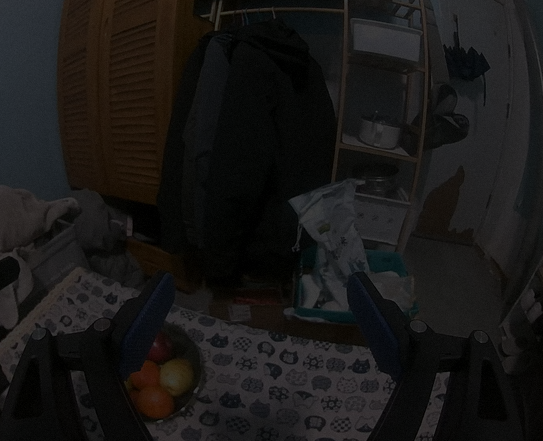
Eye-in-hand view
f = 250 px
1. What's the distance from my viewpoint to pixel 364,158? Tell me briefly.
0.994 m or so.
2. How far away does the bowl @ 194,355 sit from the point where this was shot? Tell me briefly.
Approximately 0.415 m.
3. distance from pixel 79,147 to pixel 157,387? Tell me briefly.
Around 1.058 m.
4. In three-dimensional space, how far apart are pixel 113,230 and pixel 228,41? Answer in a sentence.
It comes to 0.811 m.
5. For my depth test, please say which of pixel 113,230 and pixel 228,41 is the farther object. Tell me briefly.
Looks like pixel 113,230.
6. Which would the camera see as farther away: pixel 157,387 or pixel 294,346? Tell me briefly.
Pixel 294,346.
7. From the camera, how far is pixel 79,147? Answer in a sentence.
Pixel 79,147 sits about 0.838 m away.
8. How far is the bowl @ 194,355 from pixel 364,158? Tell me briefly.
roughly 0.958 m
